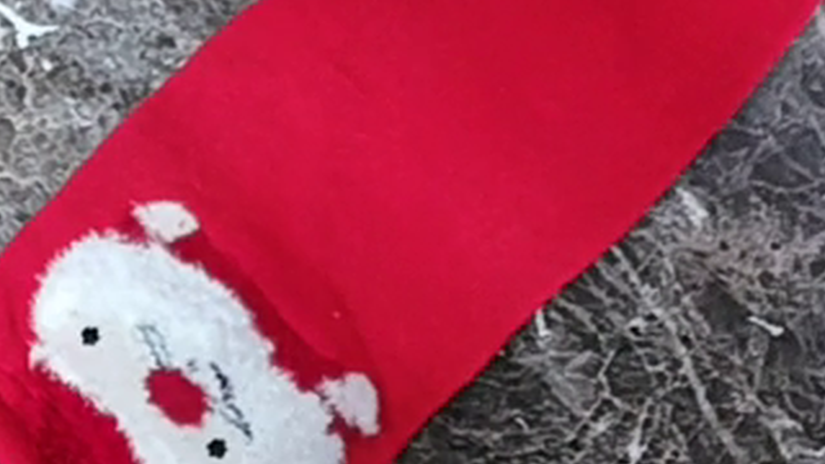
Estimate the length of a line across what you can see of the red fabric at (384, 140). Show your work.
Physical size ≈ 7.8 cm
Edge pixels: (250, 11), (547, 297)
Size in the image = √((547 − 250)² + (297 − 11)²) = 412 px
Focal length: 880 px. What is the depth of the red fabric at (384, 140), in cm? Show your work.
Depth = focal length × physical size / size in the image = 880 × 7.8 / 412 = 16.7 cm
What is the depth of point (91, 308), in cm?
15.2
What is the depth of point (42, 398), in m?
0.159
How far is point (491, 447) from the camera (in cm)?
16.4
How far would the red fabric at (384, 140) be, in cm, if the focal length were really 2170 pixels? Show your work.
Depth = focal length × physical size / size in the image = 2170 × 7.8 / 412 = 41.1 cm
